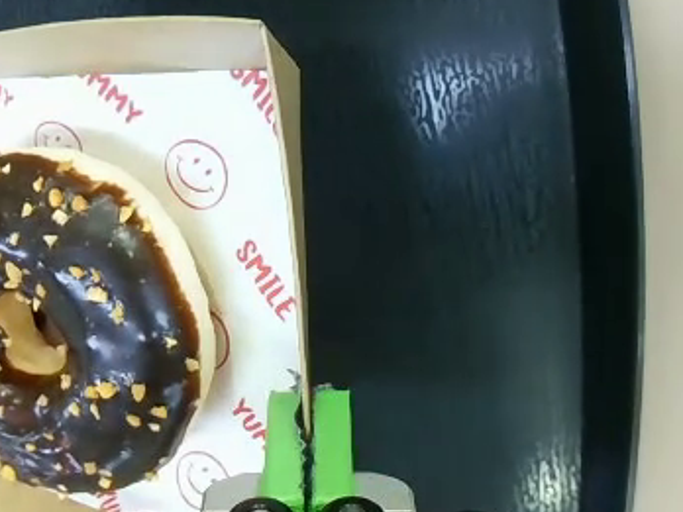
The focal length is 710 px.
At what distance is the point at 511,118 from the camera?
228mm

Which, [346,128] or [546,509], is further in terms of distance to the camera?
[546,509]

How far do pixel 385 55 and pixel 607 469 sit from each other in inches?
6.66

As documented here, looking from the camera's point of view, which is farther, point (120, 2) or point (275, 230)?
point (120, 2)

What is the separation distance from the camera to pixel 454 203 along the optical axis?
0.792 feet

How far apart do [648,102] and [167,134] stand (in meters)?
0.155

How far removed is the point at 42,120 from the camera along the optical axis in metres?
0.160

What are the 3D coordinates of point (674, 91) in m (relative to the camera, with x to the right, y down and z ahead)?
(0.110, -0.054, 0.214)

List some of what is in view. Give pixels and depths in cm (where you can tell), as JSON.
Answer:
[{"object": "box", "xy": [87, 69], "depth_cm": 15.3}, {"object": "chocolate sprinkled donut", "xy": [46, 326]}]

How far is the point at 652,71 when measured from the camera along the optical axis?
0.701 feet

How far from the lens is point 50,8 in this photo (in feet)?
0.836

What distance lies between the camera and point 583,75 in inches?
8.35

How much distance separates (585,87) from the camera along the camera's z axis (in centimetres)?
21.2

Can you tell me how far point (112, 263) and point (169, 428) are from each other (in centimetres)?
4.0

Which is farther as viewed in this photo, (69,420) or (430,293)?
(430,293)

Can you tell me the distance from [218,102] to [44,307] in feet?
0.195

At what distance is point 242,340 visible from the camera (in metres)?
0.165

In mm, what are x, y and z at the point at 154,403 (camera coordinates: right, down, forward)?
(-40, 32, 149)
